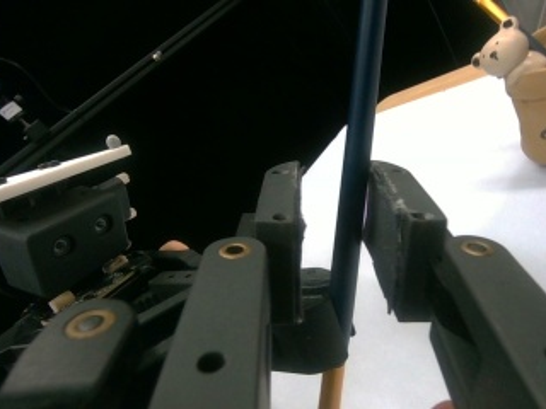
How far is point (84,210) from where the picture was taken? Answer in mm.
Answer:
Estimated at 168mm.
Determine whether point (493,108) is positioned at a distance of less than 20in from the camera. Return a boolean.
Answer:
True
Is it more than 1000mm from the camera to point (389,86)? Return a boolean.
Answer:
True
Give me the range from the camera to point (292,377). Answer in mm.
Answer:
I'd estimate 275mm.
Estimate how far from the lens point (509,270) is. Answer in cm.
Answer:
I'd estimate 6.2cm.
